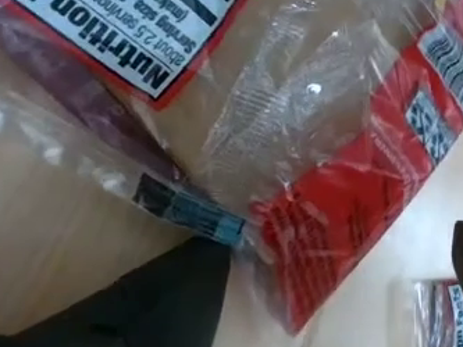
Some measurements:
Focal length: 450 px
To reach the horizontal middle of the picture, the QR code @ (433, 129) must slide left.
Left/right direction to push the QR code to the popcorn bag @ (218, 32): left.
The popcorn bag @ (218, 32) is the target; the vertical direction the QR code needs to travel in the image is up.
